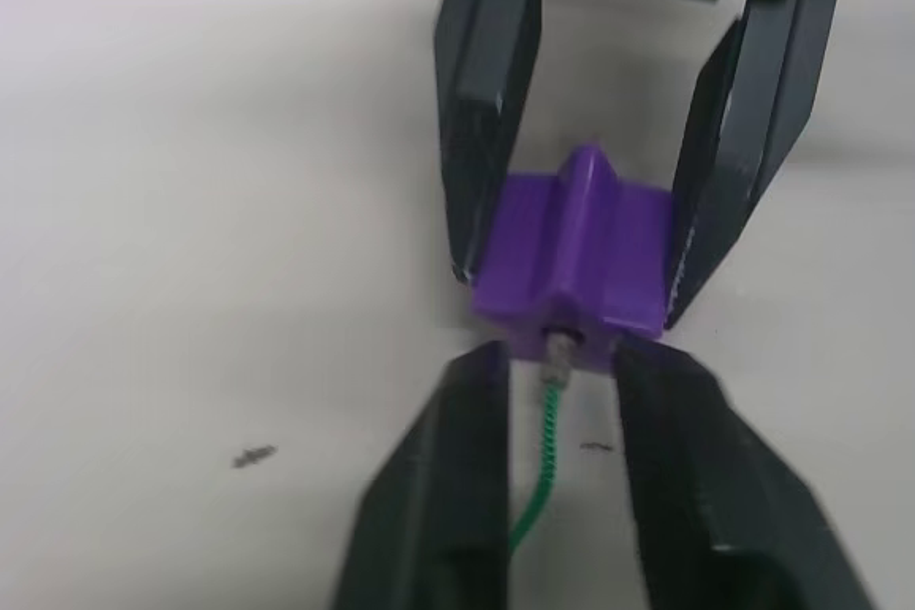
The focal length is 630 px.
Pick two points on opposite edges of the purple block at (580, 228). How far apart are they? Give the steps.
Actual size ≈ 3.2 cm
Endpoints: (565, 328), (593, 148)
Apparent size = √((593 − 565)² + (328 − 148)²) = 182 px
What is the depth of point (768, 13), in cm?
9.6
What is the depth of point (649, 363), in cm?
8.2
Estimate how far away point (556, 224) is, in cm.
10.4
